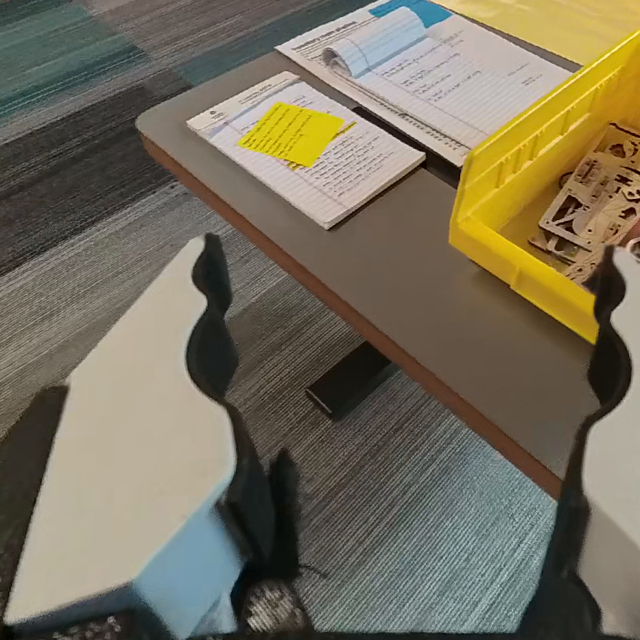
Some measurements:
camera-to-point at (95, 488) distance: 0.078 m
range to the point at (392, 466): 1.047 m
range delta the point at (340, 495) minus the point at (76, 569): 0.962 m
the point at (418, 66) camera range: 0.597 m
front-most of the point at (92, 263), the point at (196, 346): the point at (196, 346)
